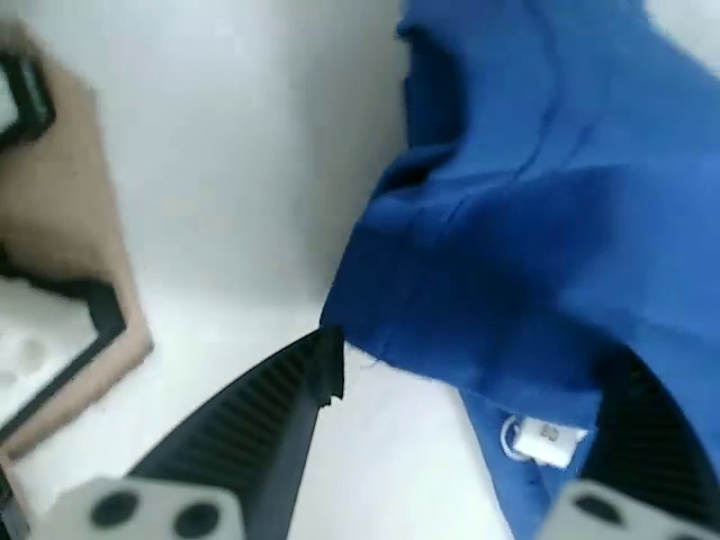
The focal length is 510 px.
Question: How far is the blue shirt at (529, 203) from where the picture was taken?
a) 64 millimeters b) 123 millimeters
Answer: b

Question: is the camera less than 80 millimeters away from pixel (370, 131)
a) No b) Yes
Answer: a

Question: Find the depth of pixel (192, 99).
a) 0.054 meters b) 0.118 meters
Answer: b

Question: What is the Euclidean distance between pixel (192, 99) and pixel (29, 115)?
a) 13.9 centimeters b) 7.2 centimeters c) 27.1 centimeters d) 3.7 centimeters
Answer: d

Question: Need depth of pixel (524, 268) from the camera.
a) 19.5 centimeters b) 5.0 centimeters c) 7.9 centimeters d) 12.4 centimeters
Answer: d

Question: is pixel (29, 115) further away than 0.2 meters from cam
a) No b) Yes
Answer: a

